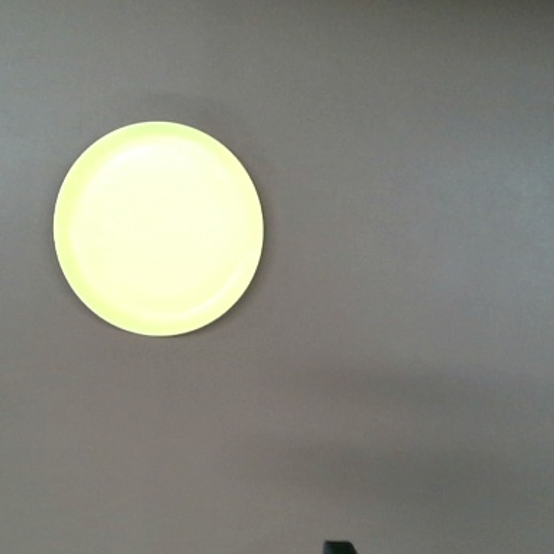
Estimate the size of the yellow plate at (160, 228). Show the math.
Real size: about 18.8 cm
Opposite edges: (158, 122), (158, 335)
Size in the image = 335 - 122 = 213 px
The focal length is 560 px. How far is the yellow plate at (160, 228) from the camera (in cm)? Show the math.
Distance = focal length * real size / size in the image = 560 * 18.8 / 213 = 49.4 cm
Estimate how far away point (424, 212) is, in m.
0.502
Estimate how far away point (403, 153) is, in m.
0.493
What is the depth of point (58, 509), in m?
0.570
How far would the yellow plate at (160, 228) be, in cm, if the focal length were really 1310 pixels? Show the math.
Distance = focal length * real size / size in the image = 1310 * 18.8 / 213 = 115.6 cm
